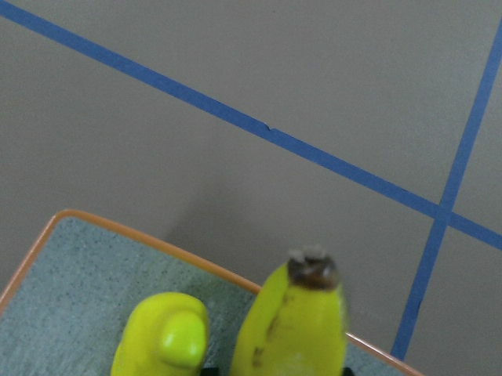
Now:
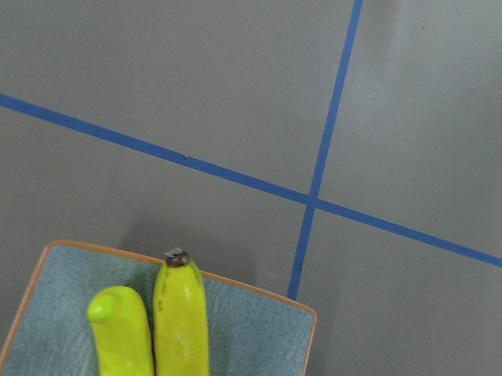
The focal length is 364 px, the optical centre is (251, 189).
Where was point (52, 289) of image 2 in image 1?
[52, 283]
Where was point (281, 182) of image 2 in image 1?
[401, 182]
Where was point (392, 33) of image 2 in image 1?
out of view
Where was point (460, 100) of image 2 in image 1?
out of view
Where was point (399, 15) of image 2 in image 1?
out of view
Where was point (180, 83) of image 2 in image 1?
[275, 29]
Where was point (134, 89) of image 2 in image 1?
[213, 31]
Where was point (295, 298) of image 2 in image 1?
[404, 357]
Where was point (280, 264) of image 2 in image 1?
[387, 300]
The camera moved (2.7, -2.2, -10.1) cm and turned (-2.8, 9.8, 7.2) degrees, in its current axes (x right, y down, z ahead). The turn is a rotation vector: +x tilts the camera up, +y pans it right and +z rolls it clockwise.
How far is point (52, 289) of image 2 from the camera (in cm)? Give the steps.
Same point in image 1: (52, 283)
Lens distortion: small
Corrected for the turn = (52, 283) rotated by (2.8, -9.8, -7.2) degrees = (-20, 305)
Disparity in x = -20 - 52 = -72 px
Pixels from centre = -20 - 251 = -271 px
Depth = (focal length · move right - pixels from centre · move ahead) / disparity = (364 · 2.7 - (-271) · (-10.1)) / (-72) = (982.8 - 2737.1) / (-72) = -1754.3 / (-72) = 24.4 cm
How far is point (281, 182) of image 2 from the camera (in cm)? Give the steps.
Same point in image 1: (401, 182)
Lens distortion: small
Corrected for the turn = (401, 182) rotated by (2.8, -9.8, -7.2) degrees = (330, 151)
Disparity in x = 330 - 281 = 49 px
Pixels from centre = 330 - 251 = 79 px
Depth = (focal length · move right - pixels from centre · move ahead) / disparity = (364 · 2.7 - 79 · (-10.1)) / 49 = (982.8 - (-797.9)) / 49 = 1780.7 / 49 = 36.3 cm
